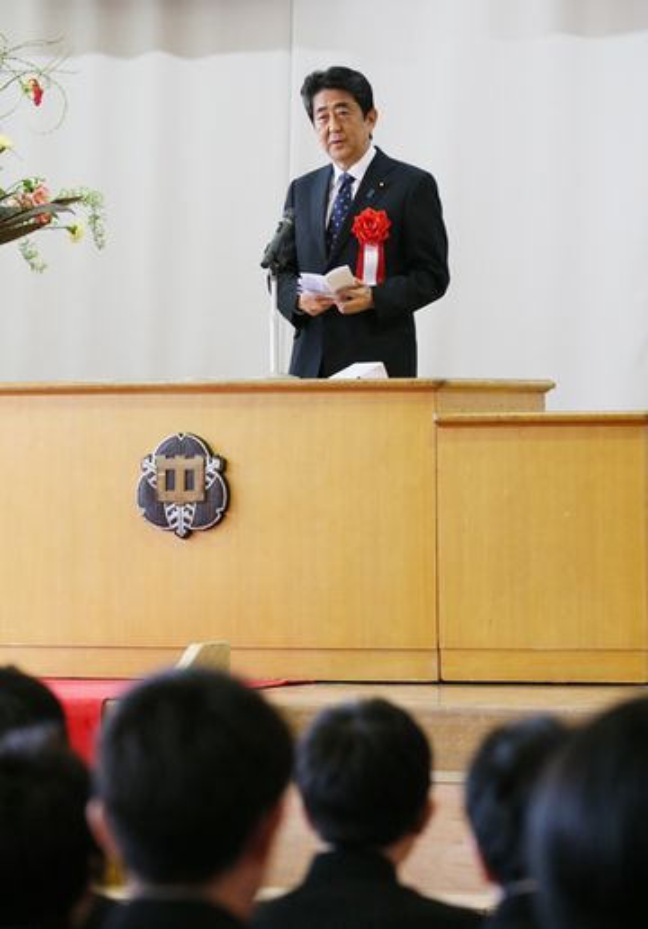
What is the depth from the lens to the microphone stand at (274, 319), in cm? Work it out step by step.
Edges: (274, 275), (274, 377)
Real span across the line of sight ≈ 29.2 cm
Apparent span = 377 - 275 = 102 px
Focal length ≈ 4480 px
Depth = focal length × real span / apparent span = 4480 × 29.2 / 102 = 1282.5 cm
